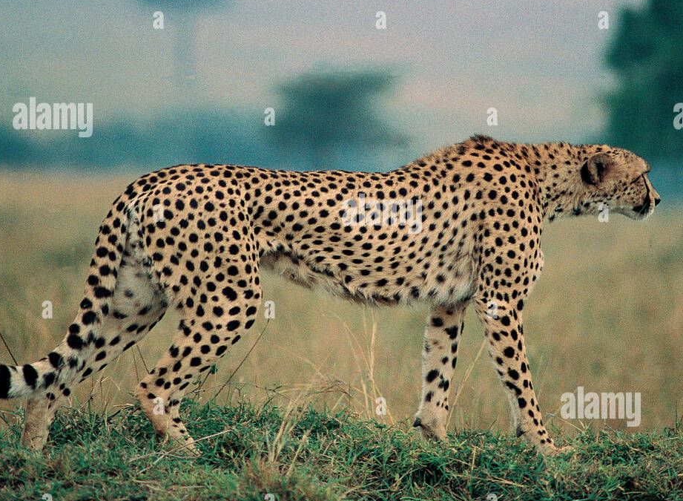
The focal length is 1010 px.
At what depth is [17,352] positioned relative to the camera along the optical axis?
7113 mm

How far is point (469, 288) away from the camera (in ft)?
17.6

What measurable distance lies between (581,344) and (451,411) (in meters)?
4.42

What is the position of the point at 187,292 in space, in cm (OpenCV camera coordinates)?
(-73, 20, 481)

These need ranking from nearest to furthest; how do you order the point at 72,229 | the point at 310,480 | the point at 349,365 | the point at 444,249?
the point at 310,480 < the point at 444,249 < the point at 349,365 < the point at 72,229

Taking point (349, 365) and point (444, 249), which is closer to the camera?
point (444, 249)

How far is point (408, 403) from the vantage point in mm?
6943

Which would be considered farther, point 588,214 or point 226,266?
point 588,214

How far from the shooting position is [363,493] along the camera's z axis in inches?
182

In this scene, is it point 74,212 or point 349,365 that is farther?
point 74,212

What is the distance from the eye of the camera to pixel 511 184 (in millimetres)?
5420

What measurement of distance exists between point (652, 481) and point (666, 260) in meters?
9.05

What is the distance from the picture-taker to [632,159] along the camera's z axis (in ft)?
18.8

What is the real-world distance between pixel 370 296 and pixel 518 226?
88 cm

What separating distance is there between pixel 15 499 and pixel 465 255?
2499 mm

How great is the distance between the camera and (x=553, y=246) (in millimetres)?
14692

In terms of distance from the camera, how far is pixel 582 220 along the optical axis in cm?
1645

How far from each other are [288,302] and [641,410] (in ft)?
13.0

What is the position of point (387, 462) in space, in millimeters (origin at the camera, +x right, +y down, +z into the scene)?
(220, 1016, 4825)

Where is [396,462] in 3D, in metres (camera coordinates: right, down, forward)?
(0.26, 1.01, 4.80)

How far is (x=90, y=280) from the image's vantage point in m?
4.99

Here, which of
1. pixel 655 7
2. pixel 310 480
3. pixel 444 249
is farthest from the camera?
pixel 655 7

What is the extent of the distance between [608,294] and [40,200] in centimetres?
769
